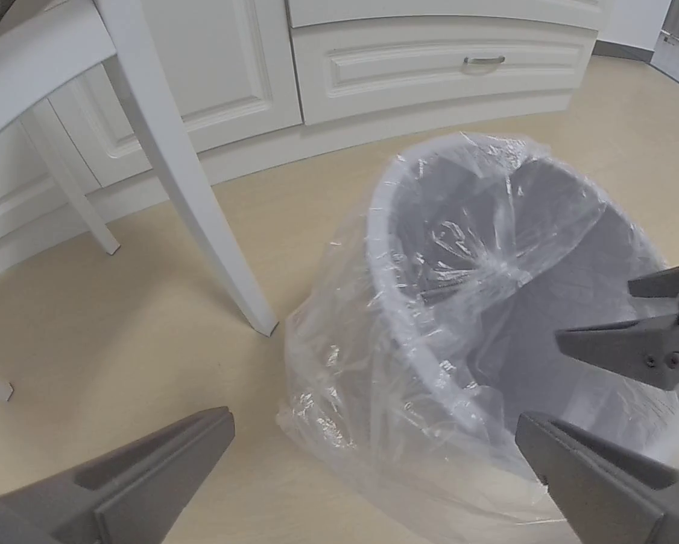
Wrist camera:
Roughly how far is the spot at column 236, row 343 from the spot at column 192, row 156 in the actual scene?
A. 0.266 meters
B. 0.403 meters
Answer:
A.
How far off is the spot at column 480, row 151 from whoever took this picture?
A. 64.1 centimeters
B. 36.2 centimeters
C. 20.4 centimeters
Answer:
C.
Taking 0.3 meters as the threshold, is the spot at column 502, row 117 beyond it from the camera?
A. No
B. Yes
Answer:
B.
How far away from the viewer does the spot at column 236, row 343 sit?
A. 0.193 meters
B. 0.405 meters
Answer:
B.
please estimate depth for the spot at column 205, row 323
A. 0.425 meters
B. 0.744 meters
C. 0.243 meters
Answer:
A.
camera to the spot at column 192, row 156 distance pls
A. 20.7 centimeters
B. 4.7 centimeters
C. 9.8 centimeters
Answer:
A.
